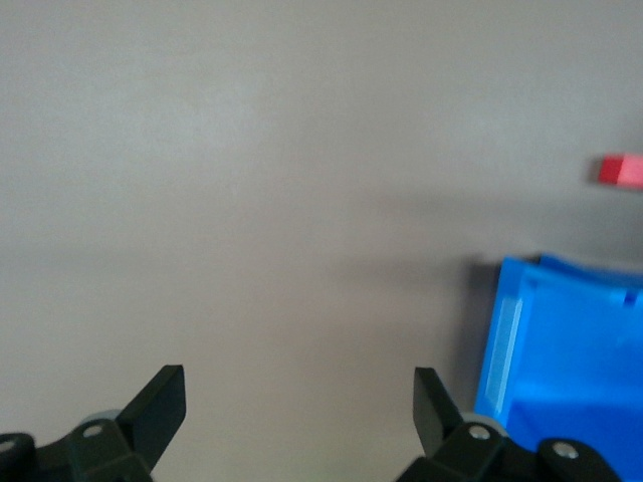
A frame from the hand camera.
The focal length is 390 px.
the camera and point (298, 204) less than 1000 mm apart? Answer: Yes.
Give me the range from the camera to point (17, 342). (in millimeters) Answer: About 541 mm.
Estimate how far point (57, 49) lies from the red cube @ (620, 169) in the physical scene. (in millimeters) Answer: About 693 mm.
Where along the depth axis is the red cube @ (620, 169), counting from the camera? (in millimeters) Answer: About 472 mm.
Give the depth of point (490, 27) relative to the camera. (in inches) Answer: About 18.1 in.
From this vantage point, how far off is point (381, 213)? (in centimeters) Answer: About 50.7 cm.
